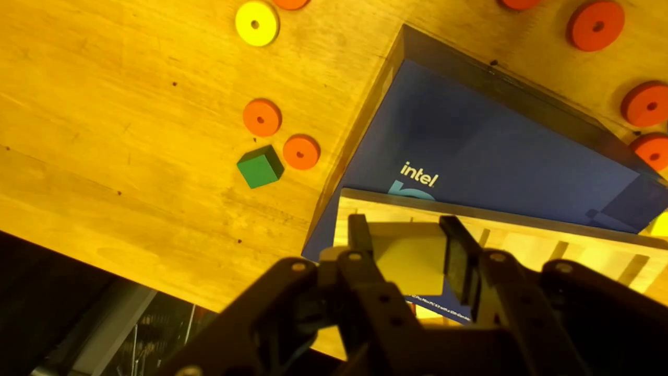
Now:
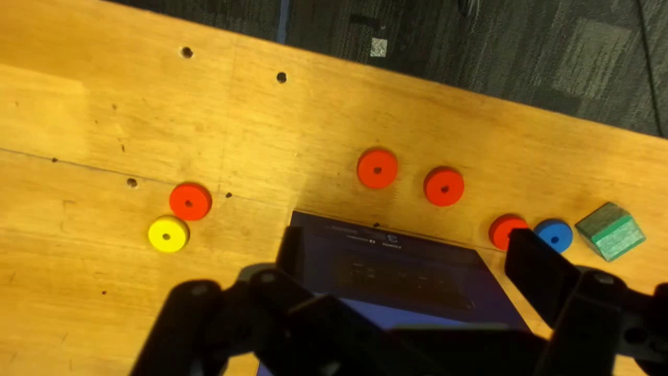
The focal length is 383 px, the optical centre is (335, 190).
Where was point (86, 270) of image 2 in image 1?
[160, 52]
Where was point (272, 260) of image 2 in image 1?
[362, 83]
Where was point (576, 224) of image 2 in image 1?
out of view
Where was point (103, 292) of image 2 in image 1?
[173, 83]
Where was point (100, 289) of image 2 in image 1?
[171, 79]
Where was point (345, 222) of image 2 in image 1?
[460, 51]
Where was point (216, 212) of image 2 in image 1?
[315, 6]
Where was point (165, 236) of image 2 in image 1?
[253, 23]
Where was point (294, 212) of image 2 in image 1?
[404, 26]
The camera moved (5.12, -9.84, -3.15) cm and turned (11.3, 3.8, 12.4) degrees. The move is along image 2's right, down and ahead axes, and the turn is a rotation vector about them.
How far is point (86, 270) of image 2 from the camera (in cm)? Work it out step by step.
Same point in image 1: (160, 52)
Lens distortion: small
Without the rotation = (160, 52) rotated by (-11.3, -3.8, -12.4) degrees = (119, 171)
Disparity in y = 171 - 270 = -99 px
Pixels from centre = 171 - 190 = -19 px
Depth = (focal length * move down - pixels from centre * move ahead) / disparity = (383 * (-9.84) - (-19) * (-3.15)) / (-99) = (-3768.72 - 59.85) / (-99) = -3828.57 / (-99) = 38.7 cm
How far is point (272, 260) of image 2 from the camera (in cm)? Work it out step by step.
Same point in image 1: (362, 83)
Lens distortion: small
Without the rotation = (362, 83) rotated by (-11.3, -3.8, -12.4) degrees = (321, 160)
Disparity in y = 160 - 260 = -100 px
Pixels from centre = 160 - 190 = -30 px
Depth = (focal length * move down - pixels from centre * move ahead) / disparity = (383 * (-9.84) - (-30) * (-3.15)) / (-100) = (-3768.72 - 94.5) / (-100) = -3863.22 / (-100) = 38.6 cm
